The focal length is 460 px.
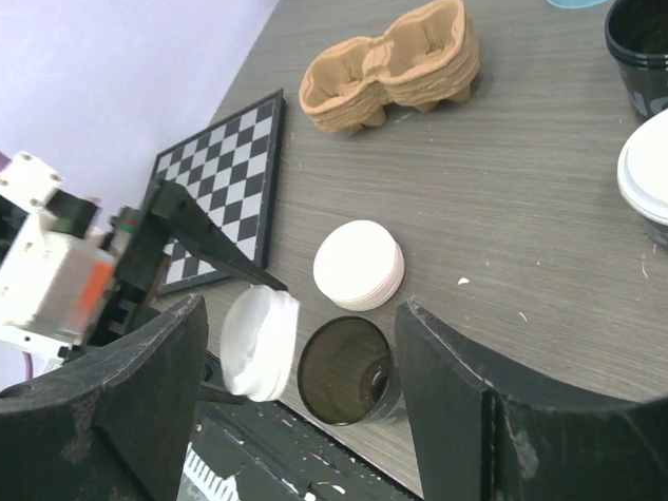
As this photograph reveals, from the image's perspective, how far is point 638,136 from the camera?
312 mm

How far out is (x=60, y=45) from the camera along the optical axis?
2.330 feet

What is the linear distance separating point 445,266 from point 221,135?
1.565ft

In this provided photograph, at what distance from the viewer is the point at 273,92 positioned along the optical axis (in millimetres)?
770

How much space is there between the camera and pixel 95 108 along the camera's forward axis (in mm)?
770

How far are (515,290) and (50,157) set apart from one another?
737 mm

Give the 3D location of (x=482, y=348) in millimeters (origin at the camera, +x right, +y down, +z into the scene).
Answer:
(33, 22, 102)

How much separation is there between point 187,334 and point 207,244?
0.163 m

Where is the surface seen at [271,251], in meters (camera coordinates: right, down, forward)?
(-0.084, 0.002, 0.610)

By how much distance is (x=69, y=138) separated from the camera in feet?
2.455

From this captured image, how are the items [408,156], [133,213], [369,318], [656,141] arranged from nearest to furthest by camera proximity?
1. [133,213]
2. [656,141]
3. [369,318]
4. [408,156]

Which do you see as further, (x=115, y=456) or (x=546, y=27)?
(x=546, y=27)

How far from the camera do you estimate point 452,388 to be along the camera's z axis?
0.306 feet

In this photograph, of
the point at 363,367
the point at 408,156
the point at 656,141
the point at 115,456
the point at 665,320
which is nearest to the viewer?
the point at 115,456

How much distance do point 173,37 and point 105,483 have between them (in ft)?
3.038

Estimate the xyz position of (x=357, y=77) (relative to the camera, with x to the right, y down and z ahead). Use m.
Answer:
(0.029, -0.223, 0.593)

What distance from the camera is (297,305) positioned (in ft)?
0.951

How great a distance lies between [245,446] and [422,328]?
17.67 inches

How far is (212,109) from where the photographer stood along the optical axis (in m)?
0.935

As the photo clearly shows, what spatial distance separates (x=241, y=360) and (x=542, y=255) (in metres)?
0.283

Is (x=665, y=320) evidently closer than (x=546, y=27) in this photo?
Yes

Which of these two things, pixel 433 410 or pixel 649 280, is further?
pixel 649 280

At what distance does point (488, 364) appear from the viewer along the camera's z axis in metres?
0.093
